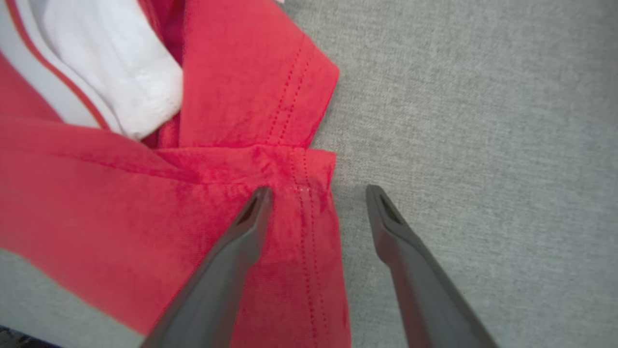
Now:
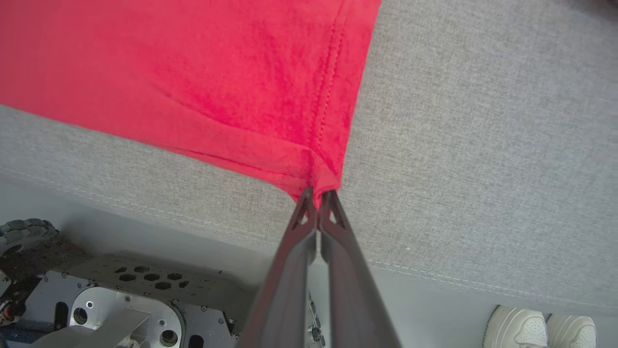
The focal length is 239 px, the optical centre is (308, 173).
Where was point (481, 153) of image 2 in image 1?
[553, 325]
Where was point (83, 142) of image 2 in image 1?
[82, 321]
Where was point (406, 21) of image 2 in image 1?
[452, 180]
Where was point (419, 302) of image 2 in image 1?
out of view
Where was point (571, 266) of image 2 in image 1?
out of view
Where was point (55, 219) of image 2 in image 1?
out of view
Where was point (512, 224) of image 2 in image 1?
out of view
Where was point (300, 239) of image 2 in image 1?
on the gripper
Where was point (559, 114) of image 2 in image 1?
out of view
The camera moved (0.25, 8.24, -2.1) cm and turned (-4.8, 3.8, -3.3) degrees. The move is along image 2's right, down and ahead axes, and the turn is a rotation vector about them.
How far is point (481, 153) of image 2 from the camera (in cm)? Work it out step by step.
Same point in image 1: (553, 325)
Lens distortion: too large to triangulate
Estimated depth ≈ 14.2 cm
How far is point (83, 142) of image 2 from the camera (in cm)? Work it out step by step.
Same point in image 1: (82, 321)
Lens distortion: too large to triangulate
Estimated depth ≈ 14.2 cm
